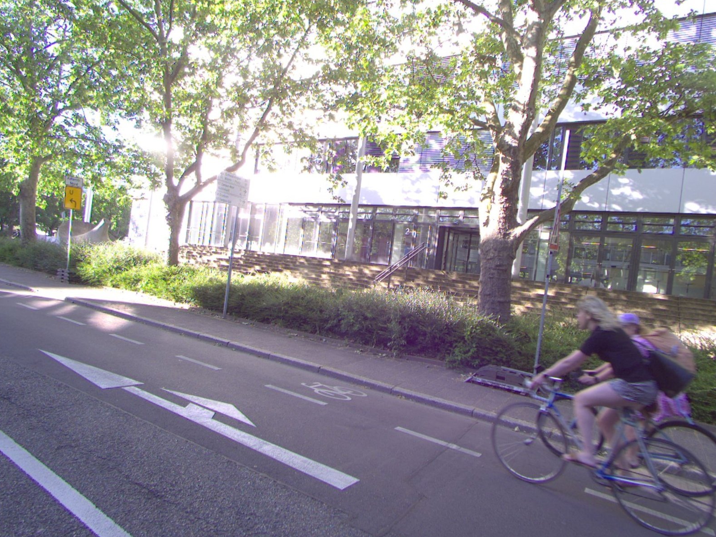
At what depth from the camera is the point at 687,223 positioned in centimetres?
2106

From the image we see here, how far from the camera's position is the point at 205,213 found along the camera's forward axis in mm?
34130

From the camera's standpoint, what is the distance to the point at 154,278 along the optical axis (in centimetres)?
1329

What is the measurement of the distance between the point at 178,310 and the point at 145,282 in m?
2.39

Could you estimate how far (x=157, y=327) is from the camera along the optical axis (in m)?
9.76

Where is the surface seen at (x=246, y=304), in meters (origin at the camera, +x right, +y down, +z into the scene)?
(-2.80, 0.88, 11.20)

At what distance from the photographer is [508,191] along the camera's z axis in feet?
28.2

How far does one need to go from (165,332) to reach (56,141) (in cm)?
1699

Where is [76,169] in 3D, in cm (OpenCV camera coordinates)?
(-1341, -451, 2135)

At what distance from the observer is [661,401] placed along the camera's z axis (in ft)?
10.5

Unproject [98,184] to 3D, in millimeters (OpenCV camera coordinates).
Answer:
(-12609, -3920, 21733)

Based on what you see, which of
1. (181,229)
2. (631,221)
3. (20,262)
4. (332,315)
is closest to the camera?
(332,315)

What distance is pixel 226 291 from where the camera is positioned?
12087 mm

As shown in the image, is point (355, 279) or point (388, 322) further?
point (355, 279)

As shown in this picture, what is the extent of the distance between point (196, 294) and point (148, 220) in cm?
1916

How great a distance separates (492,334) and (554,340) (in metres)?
1.17

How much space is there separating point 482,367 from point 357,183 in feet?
45.1

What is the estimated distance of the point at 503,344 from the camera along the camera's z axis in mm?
7873

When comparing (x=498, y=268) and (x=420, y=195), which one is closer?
(x=498, y=268)

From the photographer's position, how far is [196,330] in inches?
369

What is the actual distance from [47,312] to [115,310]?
1.59 m

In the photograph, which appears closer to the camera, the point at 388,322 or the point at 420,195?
the point at 388,322

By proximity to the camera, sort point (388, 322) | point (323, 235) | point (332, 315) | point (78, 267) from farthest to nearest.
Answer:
point (323, 235) > point (78, 267) > point (332, 315) > point (388, 322)
